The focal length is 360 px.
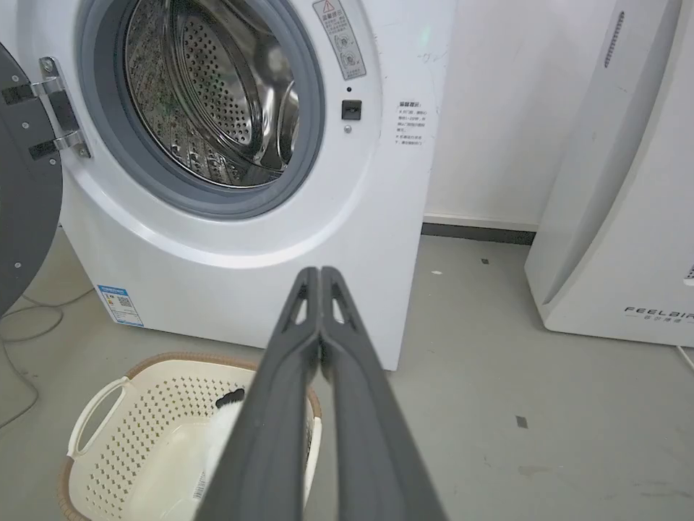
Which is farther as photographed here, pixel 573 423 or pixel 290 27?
pixel 573 423

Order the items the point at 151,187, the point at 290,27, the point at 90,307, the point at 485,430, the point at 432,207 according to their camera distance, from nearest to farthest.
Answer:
the point at 290,27 < the point at 151,187 < the point at 485,430 < the point at 90,307 < the point at 432,207

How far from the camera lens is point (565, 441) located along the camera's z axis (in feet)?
1.98

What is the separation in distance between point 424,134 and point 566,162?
18.68 inches

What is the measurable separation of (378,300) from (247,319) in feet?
0.82

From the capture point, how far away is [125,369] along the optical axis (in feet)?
2.20

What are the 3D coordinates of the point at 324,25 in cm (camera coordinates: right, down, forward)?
(-2.3, -24.3, 36.1)

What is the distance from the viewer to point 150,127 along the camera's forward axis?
1.821 feet

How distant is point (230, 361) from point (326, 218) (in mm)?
256

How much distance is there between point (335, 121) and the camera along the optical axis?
0.42 m

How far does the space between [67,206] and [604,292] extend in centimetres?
96.0

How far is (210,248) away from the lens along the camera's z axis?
56.8 centimetres

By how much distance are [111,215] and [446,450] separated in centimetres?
66.3

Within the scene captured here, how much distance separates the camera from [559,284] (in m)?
0.74

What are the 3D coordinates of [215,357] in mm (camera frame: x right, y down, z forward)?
(-199, 147, 520)

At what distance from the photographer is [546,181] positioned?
3.011 ft

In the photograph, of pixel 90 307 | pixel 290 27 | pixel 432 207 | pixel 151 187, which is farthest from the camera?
pixel 432 207

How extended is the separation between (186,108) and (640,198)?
2.832 ft

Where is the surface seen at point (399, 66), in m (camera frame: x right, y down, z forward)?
(0.052, -0.195, 0.358)

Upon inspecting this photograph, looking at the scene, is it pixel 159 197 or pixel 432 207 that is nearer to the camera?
pixel 159 197

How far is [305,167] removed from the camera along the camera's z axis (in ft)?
1.51

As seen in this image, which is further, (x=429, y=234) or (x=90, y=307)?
(x=429, y=234)

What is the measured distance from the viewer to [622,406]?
655mm
